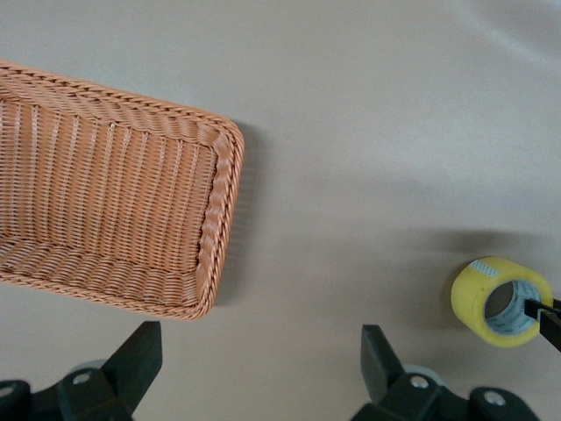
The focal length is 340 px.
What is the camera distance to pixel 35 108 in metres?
0.41

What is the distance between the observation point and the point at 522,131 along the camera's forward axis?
444mm

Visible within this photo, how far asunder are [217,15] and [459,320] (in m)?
0.52

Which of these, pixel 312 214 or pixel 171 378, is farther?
pixel 171 378

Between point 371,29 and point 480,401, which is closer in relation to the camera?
point 480,401

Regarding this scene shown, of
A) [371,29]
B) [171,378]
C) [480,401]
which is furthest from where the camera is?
[171,378]

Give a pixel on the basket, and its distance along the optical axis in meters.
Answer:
[210, 245], 0.422 meters

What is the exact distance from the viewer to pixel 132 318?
0.47 metres

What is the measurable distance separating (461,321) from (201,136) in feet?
1.42

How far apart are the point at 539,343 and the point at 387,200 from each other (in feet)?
1.07

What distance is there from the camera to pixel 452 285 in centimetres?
47.9

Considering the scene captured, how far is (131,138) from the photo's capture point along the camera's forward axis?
424 mm

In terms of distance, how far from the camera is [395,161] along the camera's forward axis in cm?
44.5

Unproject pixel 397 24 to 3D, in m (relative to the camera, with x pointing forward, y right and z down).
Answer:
(0.416, 0.141, -0.235)

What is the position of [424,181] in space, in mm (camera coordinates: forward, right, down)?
(451, 188, -44)

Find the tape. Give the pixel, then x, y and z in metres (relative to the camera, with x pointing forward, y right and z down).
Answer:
(500, 298), at (0.485, 0.313, 0.122)

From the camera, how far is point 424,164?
447 millimetres

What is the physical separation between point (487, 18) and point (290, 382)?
1.812 feet

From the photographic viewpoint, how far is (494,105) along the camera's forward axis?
0.44 m
